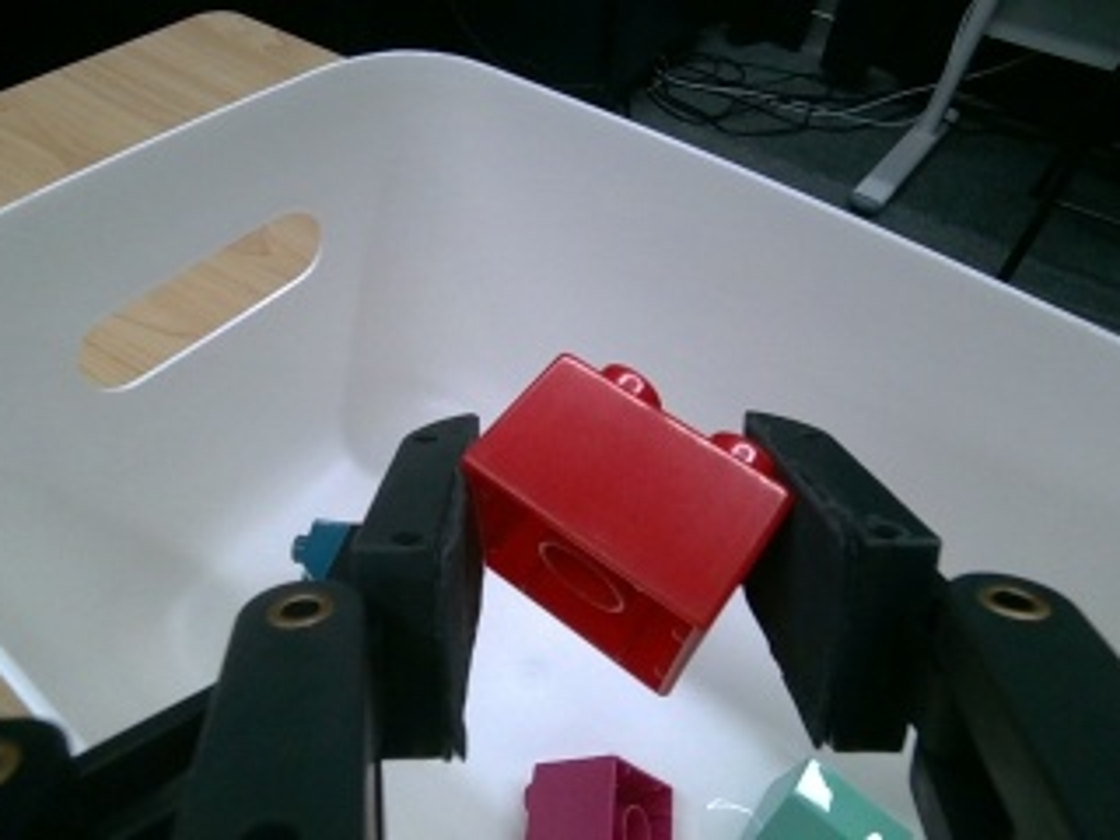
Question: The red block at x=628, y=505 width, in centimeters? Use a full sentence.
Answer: From the image, the width of the red block at x=628, y=505 is estimated at 3.3 cm.

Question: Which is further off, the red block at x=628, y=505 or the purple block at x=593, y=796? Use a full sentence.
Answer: Of the red block at x=628, y=505 and the purple block at x=593, y=796, the more remote from the camera is the purple block.

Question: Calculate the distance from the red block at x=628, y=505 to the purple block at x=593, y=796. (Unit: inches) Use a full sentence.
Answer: The vector from the red block at x=628, y=505 to the purple block at x=593, y=796 has a length of 5.6 in.

